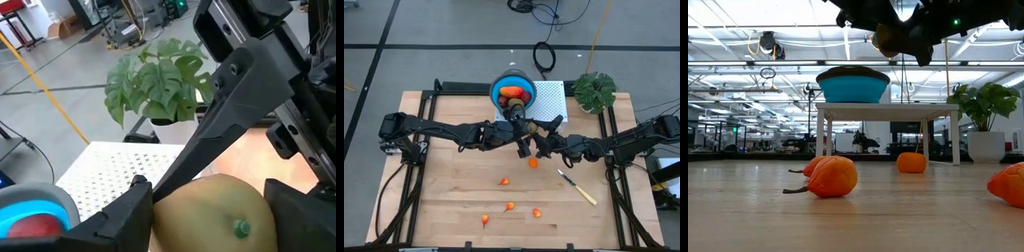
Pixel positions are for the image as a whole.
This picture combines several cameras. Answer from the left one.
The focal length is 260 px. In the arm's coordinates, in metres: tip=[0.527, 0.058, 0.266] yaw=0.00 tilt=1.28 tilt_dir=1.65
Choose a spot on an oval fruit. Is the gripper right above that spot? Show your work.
Oval fruit: pixel (213, 228)
Going straight down, the gripper lands at: (210, 188)
Gap right in the picture ≈ 0.001 m
Gap up in the picture ≈ -0.027 m
Picture right, in the arm's axes = (cos(yaw), sin(yaw)) = (cos(0.00), sin(0.00)) = (1.000, 0.000)
Picture up, in the arm's axes = (-sin(yaw), cos(yaw)) = (0.000, 1.000)
Move = gap right × picture right + gap up × picture up = 0.001 × (1.000, 0.000) + (-0.027) × (0.000, 1.000) = (0.001, -0.027) m
Goal = tip + move = (0.527, 0.058) + (0.001, -0.027) = (0.528, 0.031) m
Length of the move = √(0.001² + (-0.027)²) = 0.027 m
Lined up (within 0.02 m)? 0.027 ≥ 0.02, so no
